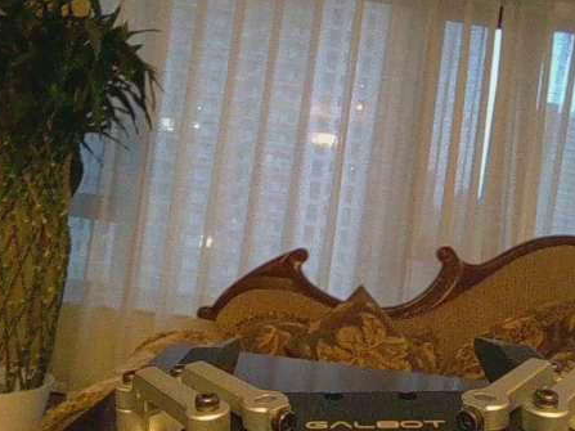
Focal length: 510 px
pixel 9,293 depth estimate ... 1.75 meters
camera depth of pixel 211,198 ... 2.54 meters
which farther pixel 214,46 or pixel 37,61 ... pixel 214,46
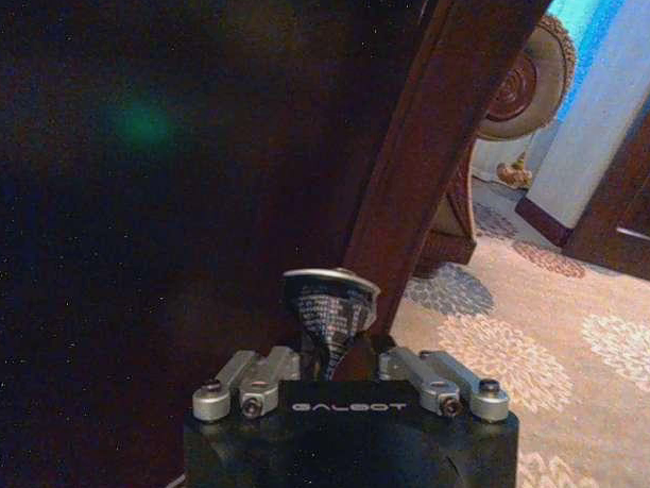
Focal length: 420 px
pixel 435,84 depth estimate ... 0.30 meters
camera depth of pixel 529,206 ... 2.15 meters
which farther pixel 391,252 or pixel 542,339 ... pixel 542,339
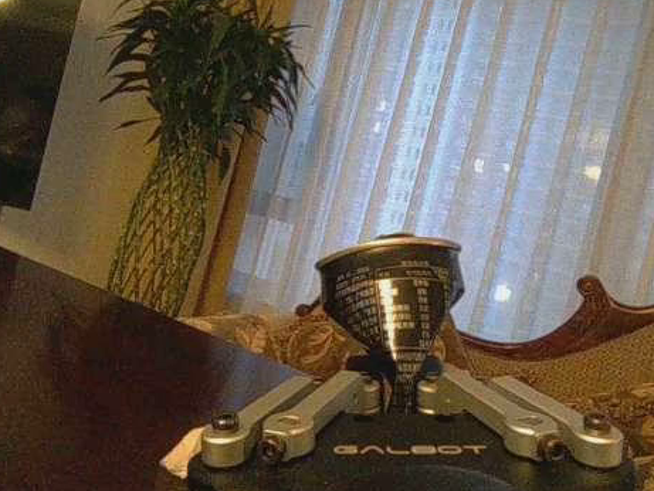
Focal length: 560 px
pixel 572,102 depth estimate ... 2.15 meters
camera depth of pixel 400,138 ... 2.51 meters
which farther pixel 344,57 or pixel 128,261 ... pixel 344,57
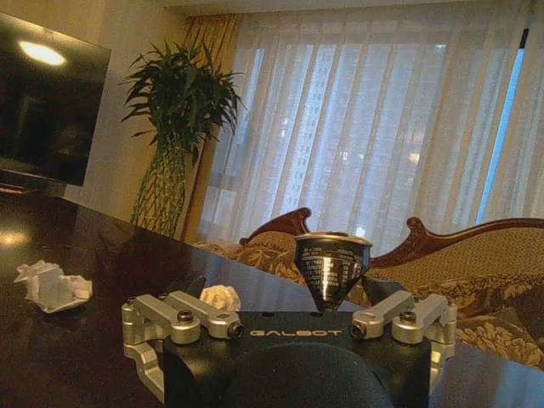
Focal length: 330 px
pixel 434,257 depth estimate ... 1.50 meters
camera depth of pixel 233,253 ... 1.68 meters
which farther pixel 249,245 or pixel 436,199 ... pixel 436,199
